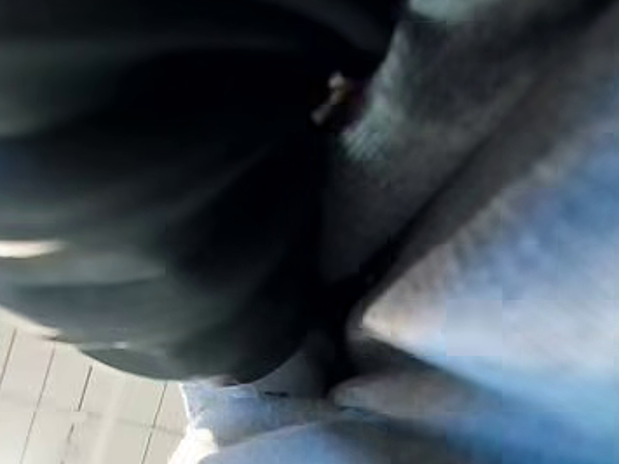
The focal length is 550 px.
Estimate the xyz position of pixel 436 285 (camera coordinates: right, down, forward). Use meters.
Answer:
(0.016, 0.006, 0.066)

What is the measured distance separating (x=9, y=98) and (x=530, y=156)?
52 millimetres

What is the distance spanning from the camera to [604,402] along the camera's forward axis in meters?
0.050

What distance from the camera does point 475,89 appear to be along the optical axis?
62mm

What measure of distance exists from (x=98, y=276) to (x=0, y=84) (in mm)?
27

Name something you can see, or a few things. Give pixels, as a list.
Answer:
- cloth (618, 290)

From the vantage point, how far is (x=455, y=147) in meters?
0.068

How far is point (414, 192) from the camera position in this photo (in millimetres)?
72

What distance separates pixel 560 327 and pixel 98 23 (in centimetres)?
5.0

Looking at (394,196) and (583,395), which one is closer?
(583,395)

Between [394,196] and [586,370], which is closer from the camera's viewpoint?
[586,370]

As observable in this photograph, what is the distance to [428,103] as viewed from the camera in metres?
0.064

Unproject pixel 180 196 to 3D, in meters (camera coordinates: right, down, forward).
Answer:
(-0.014, -0.004, 0.065)

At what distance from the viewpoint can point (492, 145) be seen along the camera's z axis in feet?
0.214

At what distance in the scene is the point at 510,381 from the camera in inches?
2.28

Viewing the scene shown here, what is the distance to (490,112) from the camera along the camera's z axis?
64 millimetres

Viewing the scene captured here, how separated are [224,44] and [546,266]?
0.039m
